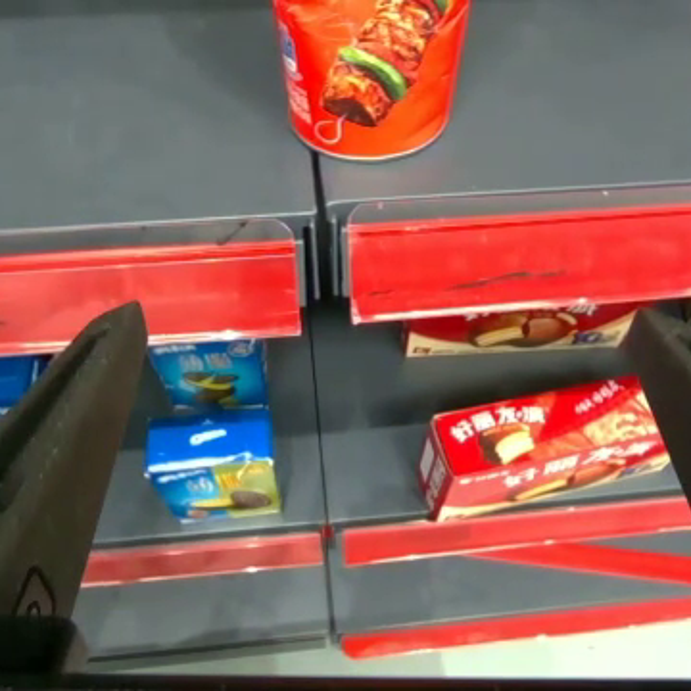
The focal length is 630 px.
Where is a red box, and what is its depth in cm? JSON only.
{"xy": [530, 448], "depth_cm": 52.7}
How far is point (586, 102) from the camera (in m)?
0.285
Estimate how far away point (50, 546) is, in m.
0.084
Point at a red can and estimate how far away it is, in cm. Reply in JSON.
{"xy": [369, 48], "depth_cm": 23.0}
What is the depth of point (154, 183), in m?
0.254
